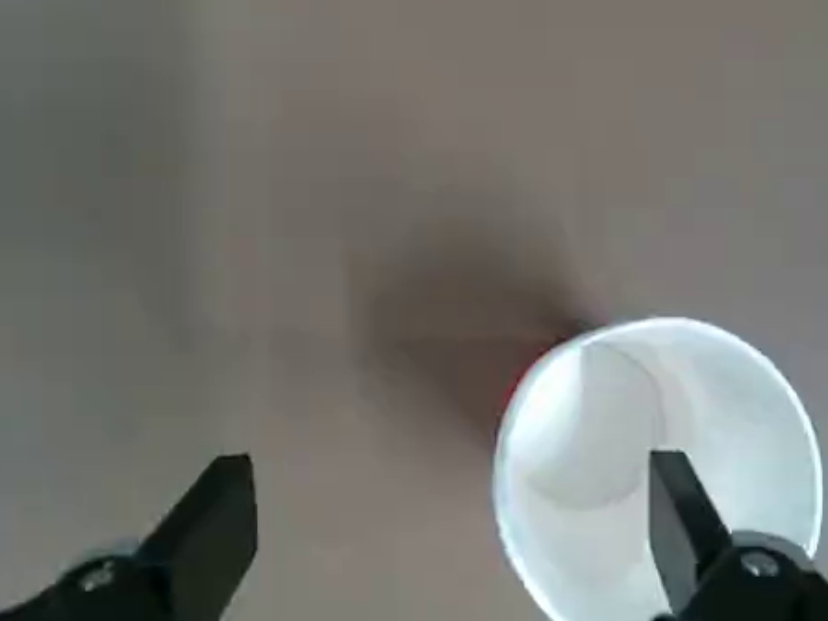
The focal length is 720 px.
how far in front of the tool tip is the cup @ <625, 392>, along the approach 0.075 m
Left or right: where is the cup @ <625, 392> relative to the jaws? right
